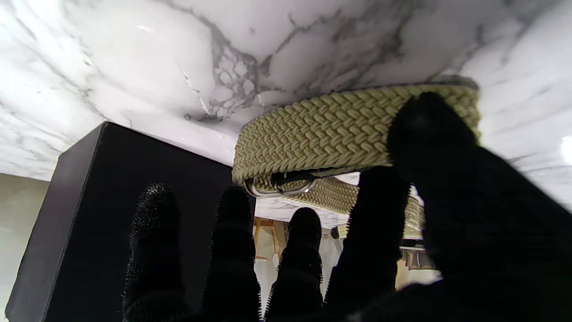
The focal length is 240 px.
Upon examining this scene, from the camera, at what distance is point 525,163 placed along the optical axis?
16.4cm

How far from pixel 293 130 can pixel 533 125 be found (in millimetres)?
121

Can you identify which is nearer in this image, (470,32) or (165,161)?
(470,32)

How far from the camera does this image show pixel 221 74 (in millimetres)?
104

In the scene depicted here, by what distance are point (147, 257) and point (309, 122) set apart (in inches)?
3.27

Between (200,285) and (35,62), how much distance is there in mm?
169

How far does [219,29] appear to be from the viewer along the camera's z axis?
81mm

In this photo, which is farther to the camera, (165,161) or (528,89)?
(165,161)

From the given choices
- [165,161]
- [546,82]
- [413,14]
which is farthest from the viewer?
[165,161]

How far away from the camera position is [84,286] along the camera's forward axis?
5.41 inches

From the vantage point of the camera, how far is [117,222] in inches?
6.04

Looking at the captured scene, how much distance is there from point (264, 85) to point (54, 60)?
0.297 feet

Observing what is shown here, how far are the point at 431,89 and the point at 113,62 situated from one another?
0.420 feet

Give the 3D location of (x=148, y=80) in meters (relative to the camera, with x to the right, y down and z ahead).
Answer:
(-0.060, -0.038, 0.112)

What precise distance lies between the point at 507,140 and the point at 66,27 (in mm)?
213

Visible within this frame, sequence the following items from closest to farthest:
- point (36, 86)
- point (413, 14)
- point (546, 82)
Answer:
point (413, 14) → point (546, 82) → point (36, 86)

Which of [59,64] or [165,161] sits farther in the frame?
[165,161]

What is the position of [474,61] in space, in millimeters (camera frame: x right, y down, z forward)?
(68, -36, 84)

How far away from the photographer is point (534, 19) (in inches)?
2.66

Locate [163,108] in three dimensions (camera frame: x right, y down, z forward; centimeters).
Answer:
(-6.5, -3.1, 13.6)

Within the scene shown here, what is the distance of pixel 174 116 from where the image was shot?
144mm

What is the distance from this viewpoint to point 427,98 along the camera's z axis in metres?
0.085

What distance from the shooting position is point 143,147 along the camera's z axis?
171mm
